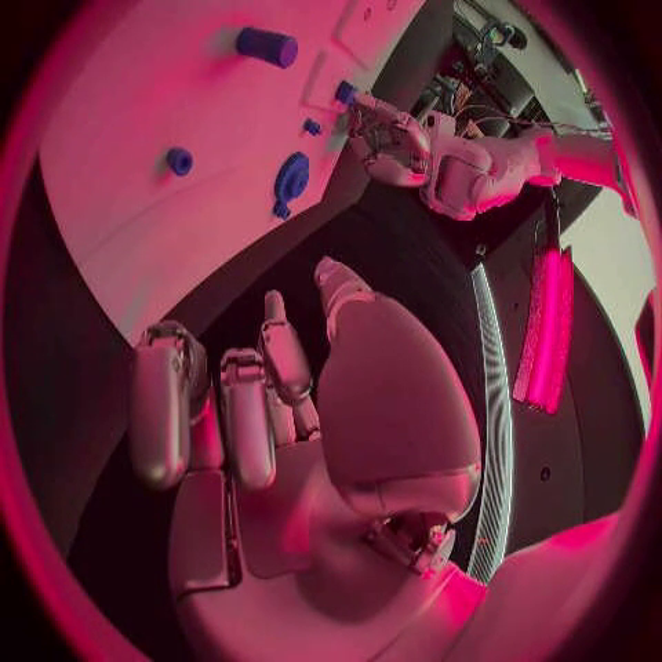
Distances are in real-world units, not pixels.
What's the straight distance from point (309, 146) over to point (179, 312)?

About 24.4 centimetres.

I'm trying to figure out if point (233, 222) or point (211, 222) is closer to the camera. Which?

Point (211, 222).

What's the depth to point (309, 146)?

About 20.6 centimetres.

